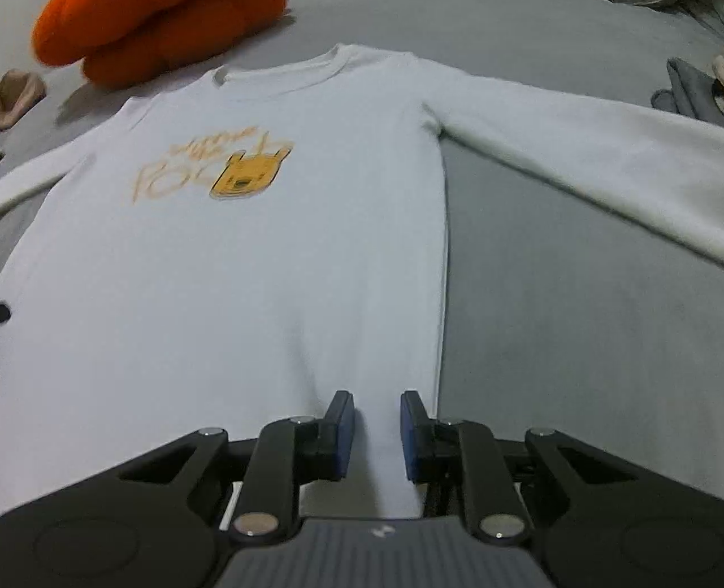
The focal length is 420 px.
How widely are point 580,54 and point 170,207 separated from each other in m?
0.448

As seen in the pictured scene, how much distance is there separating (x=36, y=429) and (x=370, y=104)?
317 mm

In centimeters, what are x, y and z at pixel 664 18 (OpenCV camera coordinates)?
(56.2, -53.0, 49.8)

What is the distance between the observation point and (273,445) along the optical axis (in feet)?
0.276

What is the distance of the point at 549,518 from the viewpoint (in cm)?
6.2

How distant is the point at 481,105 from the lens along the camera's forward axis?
0.295 metres

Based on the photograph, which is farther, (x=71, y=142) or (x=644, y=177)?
(x=71, y=142)

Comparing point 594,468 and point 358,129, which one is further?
point 358,129

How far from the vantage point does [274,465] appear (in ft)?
0.247

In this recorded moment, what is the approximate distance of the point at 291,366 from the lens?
174mm

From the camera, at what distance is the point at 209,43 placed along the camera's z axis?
479 mm

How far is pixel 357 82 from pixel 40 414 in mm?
345

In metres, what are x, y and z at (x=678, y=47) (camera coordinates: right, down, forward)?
(0.453, -0.364, 0.392)

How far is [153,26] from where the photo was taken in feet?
1.459

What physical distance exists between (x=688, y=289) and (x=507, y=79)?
0.252 meters

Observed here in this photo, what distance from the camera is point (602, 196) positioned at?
0.217 meters

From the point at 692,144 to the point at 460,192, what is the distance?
16.3 cm

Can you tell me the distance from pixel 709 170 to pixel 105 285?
0.381 meters

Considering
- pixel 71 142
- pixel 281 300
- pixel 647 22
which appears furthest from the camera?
pixel 647 22

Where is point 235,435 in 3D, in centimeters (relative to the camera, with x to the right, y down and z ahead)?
(-5.2, 5.7, 15.7)

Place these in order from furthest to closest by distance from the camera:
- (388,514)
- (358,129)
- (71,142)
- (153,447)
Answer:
(71,142) → (358,129) → (153,447) → (388,514)

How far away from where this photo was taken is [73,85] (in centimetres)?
63.3

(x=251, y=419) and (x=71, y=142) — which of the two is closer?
(x=251, y=419)
